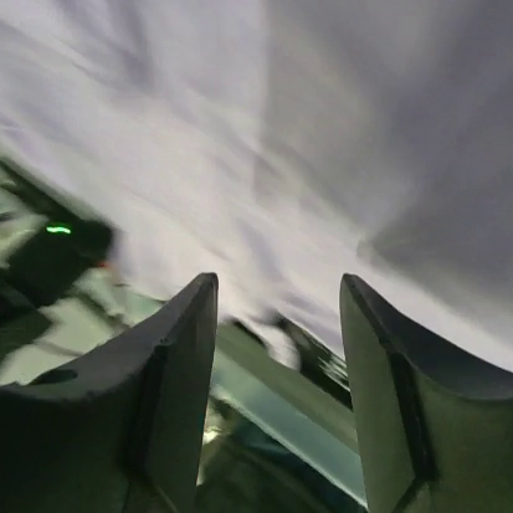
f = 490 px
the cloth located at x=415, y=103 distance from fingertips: 73 millimeters
